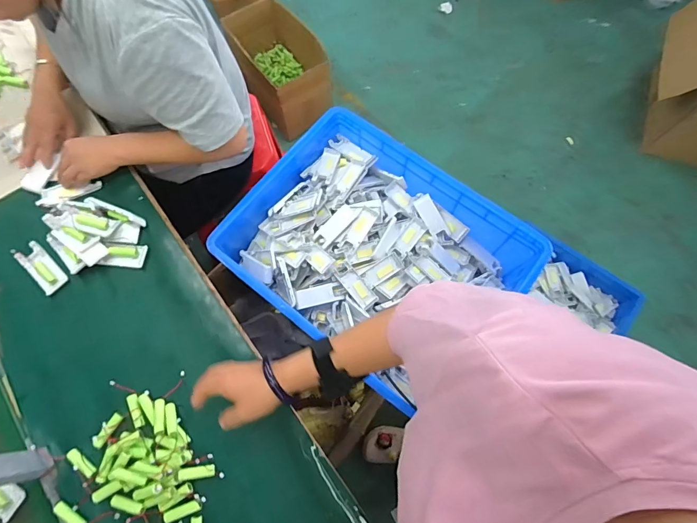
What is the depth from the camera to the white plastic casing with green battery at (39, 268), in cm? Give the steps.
Edge pixels: (13, 249), (52, 295)
Physical size across the line of sight ≈ 10.3 cm
Size in the image = √((52 − 13)² + (295 − 249)²) = 60 px
Focal length ≈ 390 px
Depth = focal length × physical size ÷ size in the image = 390 × 10.3 ÷ 60 = 67.0 cm
